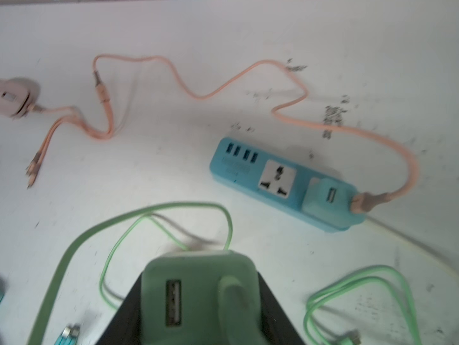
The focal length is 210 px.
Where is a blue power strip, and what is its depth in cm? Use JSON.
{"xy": [315, 197], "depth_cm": 18.8}
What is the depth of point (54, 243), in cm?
29.7
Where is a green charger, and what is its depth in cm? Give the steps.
Pixel: (200, 299)
Endpoints: (140, 301), (260, 301)
Apparent size = 260 - 140 = 120 px
Actual size ~ 3.9 cm
Depth = focal length * actual size / apparent size = 210 * 3.9 / 120 = 6.8 cm
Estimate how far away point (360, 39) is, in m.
0.315
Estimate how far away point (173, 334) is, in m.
0.066
